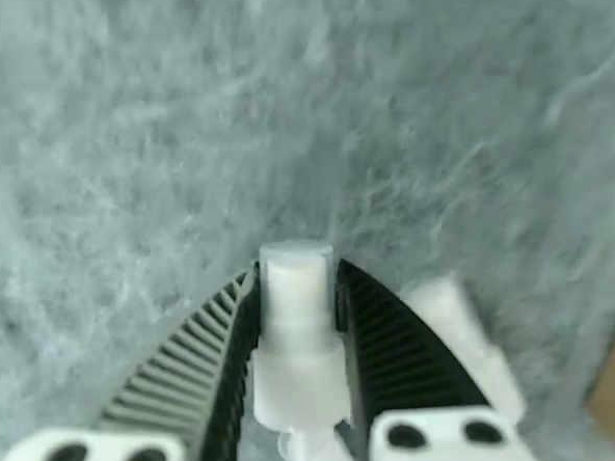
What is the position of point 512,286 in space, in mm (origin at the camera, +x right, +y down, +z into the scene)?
(59, 16, 137)

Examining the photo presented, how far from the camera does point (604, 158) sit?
126 millimetres

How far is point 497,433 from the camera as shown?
0.074m

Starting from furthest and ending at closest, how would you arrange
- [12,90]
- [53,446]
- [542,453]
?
[542,453]
[12,90]
[53,446]

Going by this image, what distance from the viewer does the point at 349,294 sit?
0.115m

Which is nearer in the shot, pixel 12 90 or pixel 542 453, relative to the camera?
pixel 12 90

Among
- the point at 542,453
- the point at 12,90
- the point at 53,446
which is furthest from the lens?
the point at 542,453

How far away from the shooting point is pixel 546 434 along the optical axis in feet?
0.519

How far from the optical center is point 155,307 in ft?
0.439

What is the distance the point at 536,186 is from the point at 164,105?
0.100 meters

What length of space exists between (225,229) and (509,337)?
9.1 centimetres

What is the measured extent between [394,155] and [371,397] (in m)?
0.064

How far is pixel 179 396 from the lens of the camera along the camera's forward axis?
86mm

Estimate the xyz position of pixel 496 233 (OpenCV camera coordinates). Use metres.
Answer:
(0.053, 0.001, 0.132)

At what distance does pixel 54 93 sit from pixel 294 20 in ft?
0.198

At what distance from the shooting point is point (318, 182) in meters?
0.125

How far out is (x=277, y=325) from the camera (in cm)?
12.1

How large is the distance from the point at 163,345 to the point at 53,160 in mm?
58

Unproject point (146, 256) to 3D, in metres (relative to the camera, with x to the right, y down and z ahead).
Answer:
(-0.044, 0.007, 0.129)

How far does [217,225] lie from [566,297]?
4.04 inches

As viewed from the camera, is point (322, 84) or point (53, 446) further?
point (322, 84)

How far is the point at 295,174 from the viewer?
0.406 feet

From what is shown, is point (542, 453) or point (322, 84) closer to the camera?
point (322, 84)
